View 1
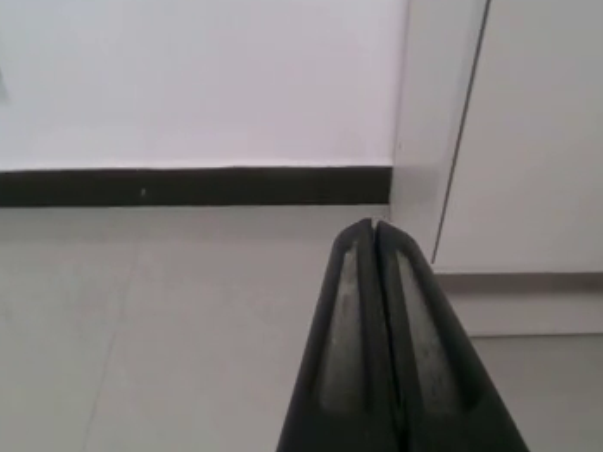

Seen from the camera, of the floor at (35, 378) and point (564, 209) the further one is the floor at (35, 378).
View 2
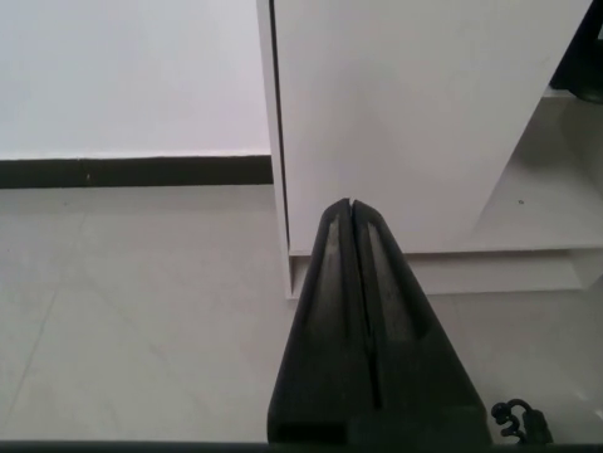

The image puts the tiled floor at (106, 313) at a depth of 68.6 cm.
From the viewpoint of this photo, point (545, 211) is 61.3 cm away.
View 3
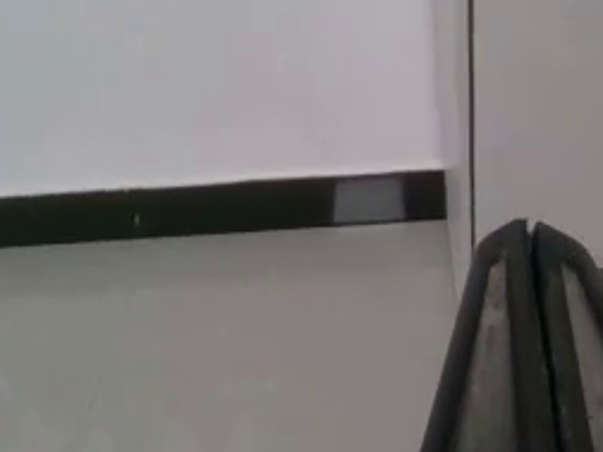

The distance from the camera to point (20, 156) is 103.6 cm.
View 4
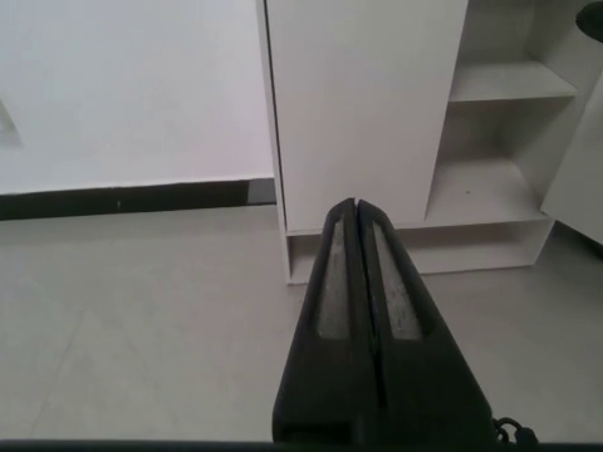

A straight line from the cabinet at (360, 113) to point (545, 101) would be 39.9 cm long.
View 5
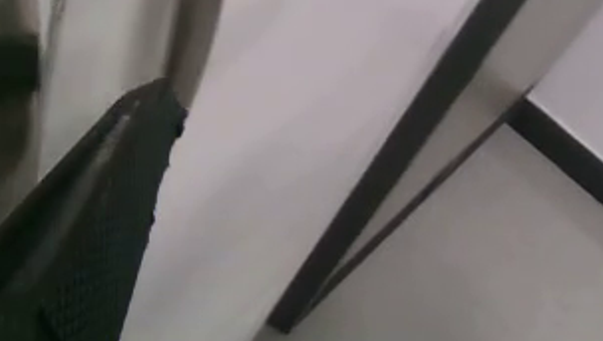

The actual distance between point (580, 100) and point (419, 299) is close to 52.7 cm.
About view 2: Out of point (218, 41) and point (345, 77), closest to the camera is point (345, 77).
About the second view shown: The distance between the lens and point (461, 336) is 65.7 cm.
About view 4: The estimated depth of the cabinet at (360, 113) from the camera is 60.7 cm.
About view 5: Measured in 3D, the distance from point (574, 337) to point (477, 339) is 21.5 cm.
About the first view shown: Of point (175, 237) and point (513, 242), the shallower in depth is point (513, 242).
